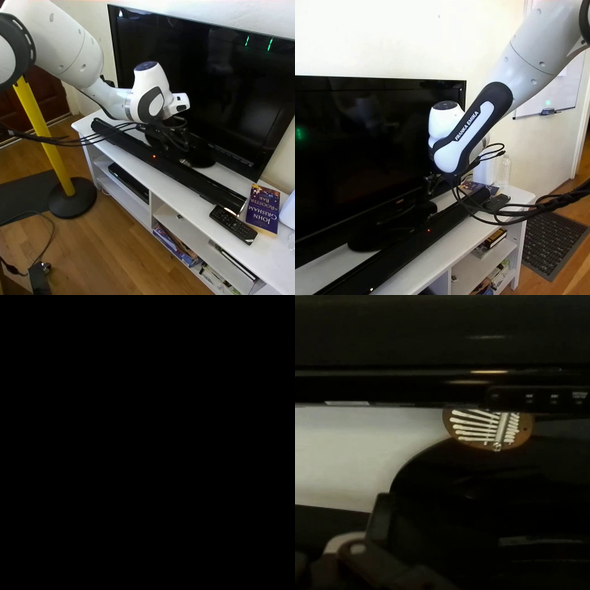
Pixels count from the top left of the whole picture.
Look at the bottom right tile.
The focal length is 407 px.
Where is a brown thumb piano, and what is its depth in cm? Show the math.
Location: (490, 430)
Endpoints: (444, 426), (531, 434)
Size in the image = √((531 − 444)² + (434 − 426)²) = 87 px
Actual size ≈ 6.7 cm
Depth = focal length × actual size ÷ size in the image = 407 × 6.7 ÷ 87 = 31.3 cm
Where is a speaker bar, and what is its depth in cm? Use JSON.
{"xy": [385, 336], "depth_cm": 24.4}
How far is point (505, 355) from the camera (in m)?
0.223
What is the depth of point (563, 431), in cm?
32.2
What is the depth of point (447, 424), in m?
0.327
